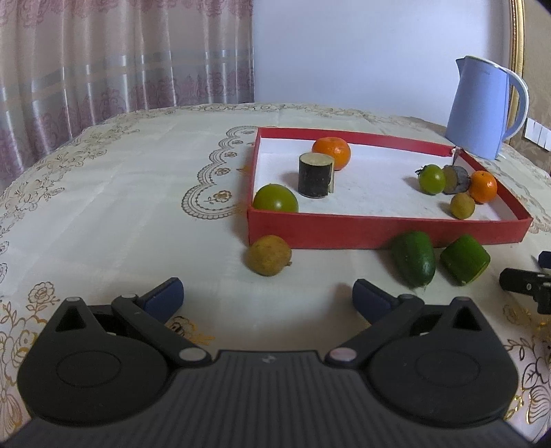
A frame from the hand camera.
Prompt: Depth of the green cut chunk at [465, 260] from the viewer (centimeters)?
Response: 14.8 cm.

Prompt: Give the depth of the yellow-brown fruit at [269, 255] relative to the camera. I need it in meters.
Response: 0.160 m.

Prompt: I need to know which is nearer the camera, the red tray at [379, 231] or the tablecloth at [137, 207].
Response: The red tray.

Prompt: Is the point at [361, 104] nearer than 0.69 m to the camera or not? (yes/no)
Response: No.

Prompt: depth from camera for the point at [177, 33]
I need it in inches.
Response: 29.6 in.

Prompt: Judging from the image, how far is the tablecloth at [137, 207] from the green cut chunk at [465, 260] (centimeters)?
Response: 29.2 cm.

